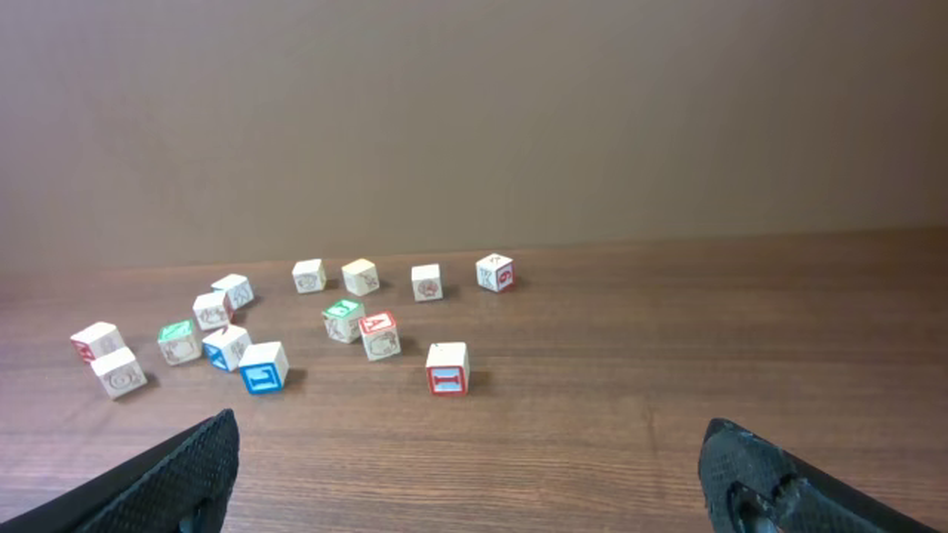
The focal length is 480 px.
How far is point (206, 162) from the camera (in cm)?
62.6
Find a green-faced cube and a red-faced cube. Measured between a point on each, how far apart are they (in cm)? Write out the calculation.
Green-faced cube: pixel (344, 313), depth ~ 46.1 cm
Red-faced cube: pixel (379, 332), depth ~ 43.0 cm
Difference across the image ~ 4.2 cm
Depth difference = 46.1 - 43.0 = 3.1 cm
Straight-line distance = sqrt(difference across the image**2 + depth difference**2) = sqrt(4.2**2 + 3.1**2) = 5.2 cm
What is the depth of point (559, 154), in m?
0.572
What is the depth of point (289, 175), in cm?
62.1
